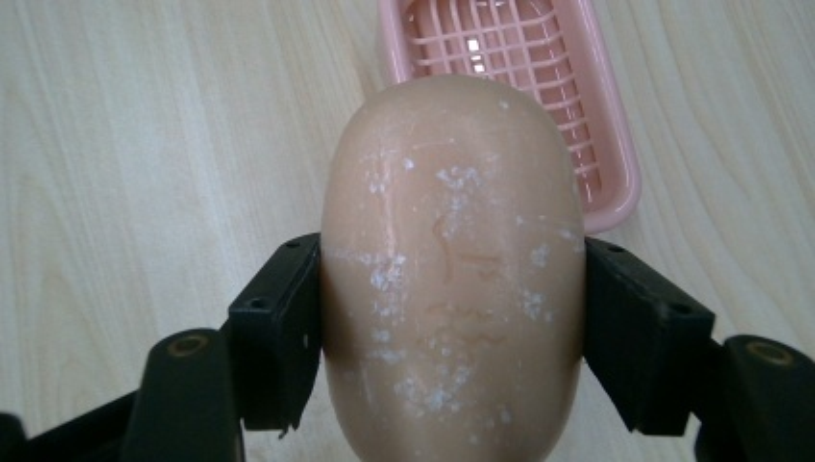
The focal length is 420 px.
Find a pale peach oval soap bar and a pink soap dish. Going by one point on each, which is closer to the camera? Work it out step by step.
Pale peach oval soap bar: pixel (450, 278), depth ~ 6.9 cm
Pink soap dish: pixel (527, 43), depth ~ 17.5 cm
Compare the depths: 6.9 < 17.5
Closer to the camera: pale peach oval soap bar
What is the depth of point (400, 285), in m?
0.07
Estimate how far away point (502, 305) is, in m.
0.07
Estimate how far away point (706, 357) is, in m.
0.06
